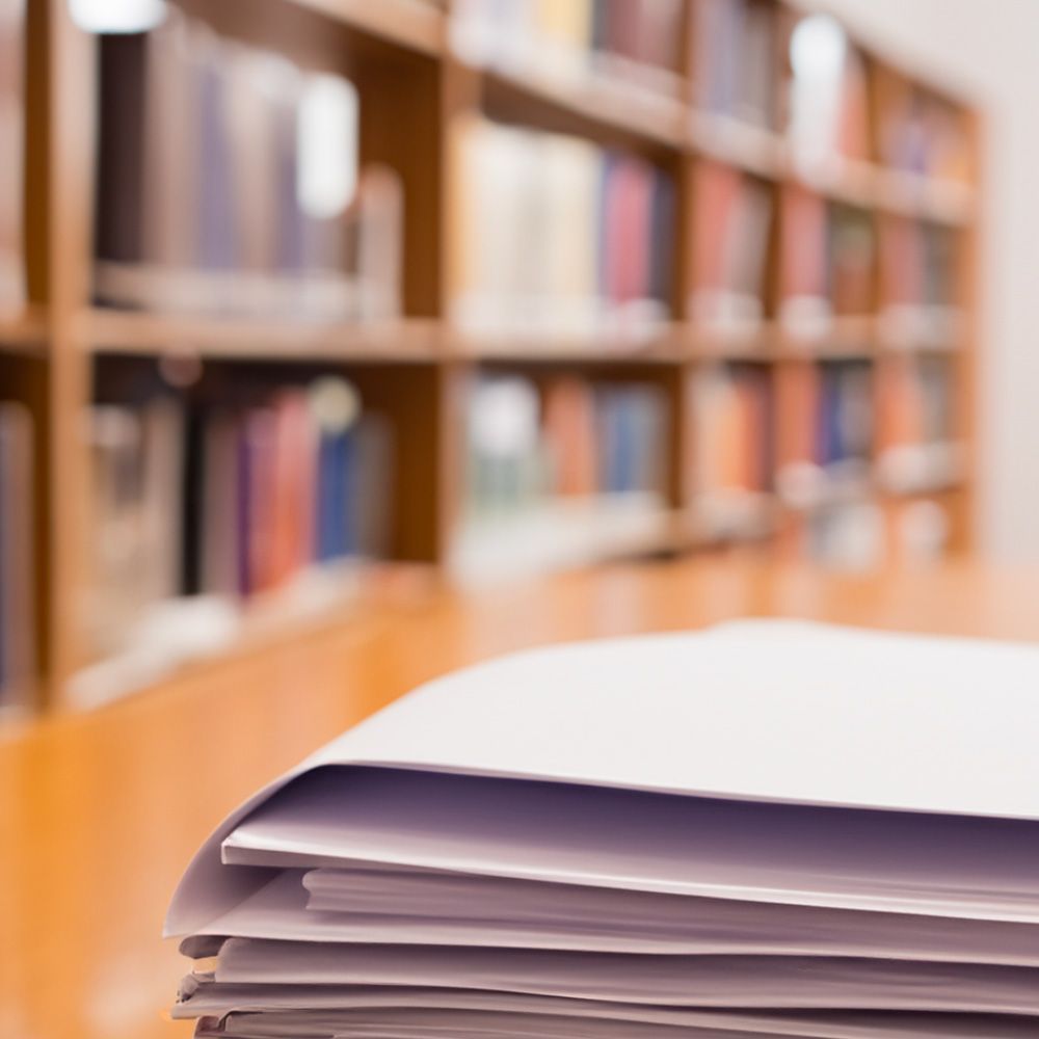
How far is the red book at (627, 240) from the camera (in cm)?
275.6
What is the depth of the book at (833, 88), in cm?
364.6
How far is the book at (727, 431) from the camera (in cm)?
328.9
